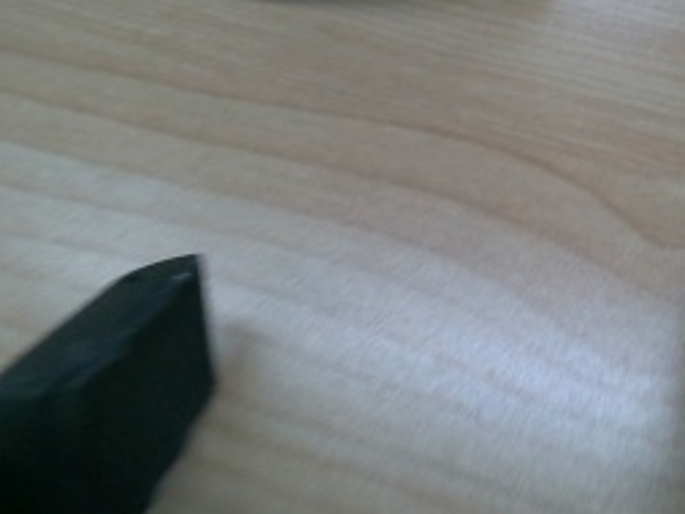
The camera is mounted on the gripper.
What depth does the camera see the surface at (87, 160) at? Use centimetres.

Approx. 12.6 centimetres.

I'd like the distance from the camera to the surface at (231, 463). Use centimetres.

Approx. 9.9 centimetres.

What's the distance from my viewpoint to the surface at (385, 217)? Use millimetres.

Approx. 112 millimetres.

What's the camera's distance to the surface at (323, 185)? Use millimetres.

Approx. 117 millimetres.

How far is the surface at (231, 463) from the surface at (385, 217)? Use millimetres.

Approx. 50 millimetres.

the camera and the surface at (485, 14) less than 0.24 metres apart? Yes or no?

Yes.

